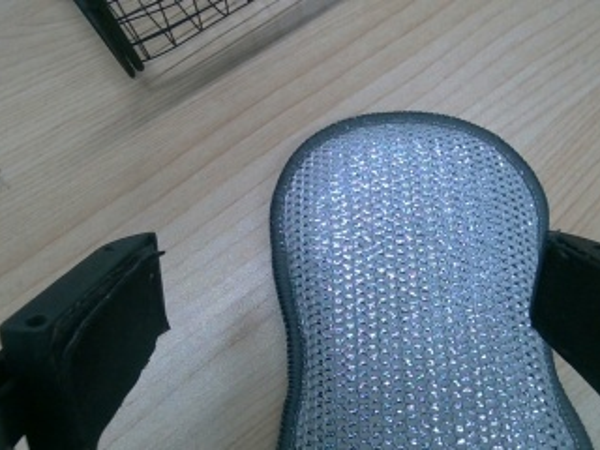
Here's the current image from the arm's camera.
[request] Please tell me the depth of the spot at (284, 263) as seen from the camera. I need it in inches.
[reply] Roughly 5.7 inches
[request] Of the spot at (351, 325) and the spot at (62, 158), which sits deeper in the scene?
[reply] The spot at (62, 158)
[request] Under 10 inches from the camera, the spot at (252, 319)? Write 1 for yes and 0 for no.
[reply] 1
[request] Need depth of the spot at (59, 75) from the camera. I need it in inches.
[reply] Roughly 7.2 inches
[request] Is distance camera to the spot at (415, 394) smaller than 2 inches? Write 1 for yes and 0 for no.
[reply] 0
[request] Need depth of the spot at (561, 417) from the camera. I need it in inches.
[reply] Roughly 5.0 inches
